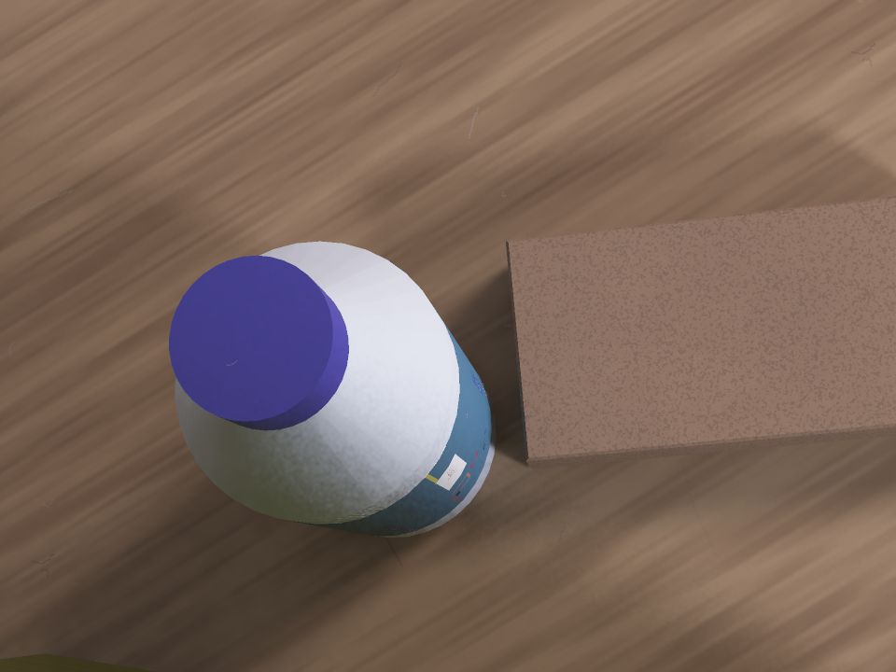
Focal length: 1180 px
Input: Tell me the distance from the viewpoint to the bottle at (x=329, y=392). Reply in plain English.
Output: The distance between the lens and the bottle at (x=329, y=392) is 21.5 centimetres.
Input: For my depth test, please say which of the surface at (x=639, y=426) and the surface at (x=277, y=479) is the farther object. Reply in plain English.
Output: Checking the surface at (x=639, y=426) against the surface at (x=277, y=479), the farther from the camera turns out to be the surface at (x=639, y=426).
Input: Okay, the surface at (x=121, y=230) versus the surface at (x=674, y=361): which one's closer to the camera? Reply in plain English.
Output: Of the surface at (x=121, y=230) and the surface at (x=674, y=361), nearest the camera position is the surface at (x=674, y=361).
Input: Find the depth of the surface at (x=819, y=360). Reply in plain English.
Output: The z-distance from the camera to the surface at (x=819, y=360) is 31.0 centimetres.
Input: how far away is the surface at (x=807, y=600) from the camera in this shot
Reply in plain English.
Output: Looking through the camera, the surface at (x=807, y=600) is about 32.2 centimetres away.
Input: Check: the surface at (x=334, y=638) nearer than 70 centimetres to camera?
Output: Yep
